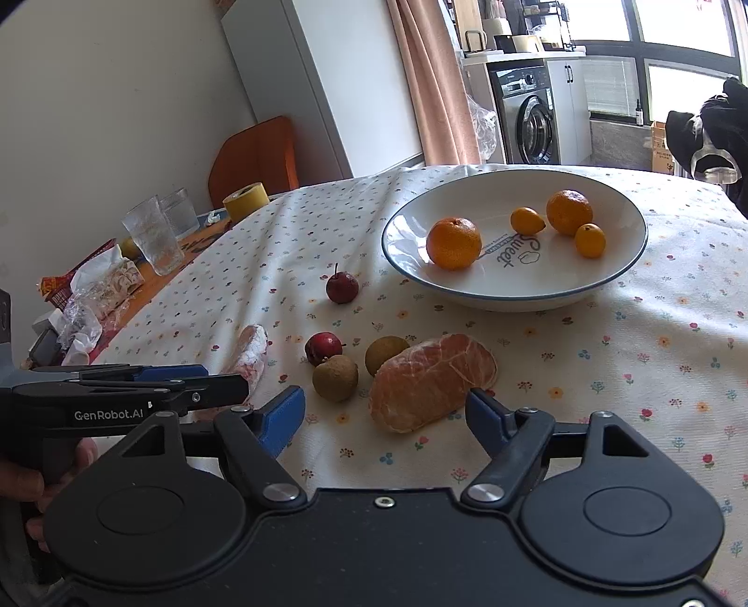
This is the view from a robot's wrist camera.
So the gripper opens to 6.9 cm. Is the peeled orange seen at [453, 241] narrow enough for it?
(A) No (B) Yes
(B)

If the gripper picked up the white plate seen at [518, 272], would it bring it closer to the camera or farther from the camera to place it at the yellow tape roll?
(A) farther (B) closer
(A)

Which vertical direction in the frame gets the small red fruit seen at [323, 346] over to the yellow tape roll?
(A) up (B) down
(A)

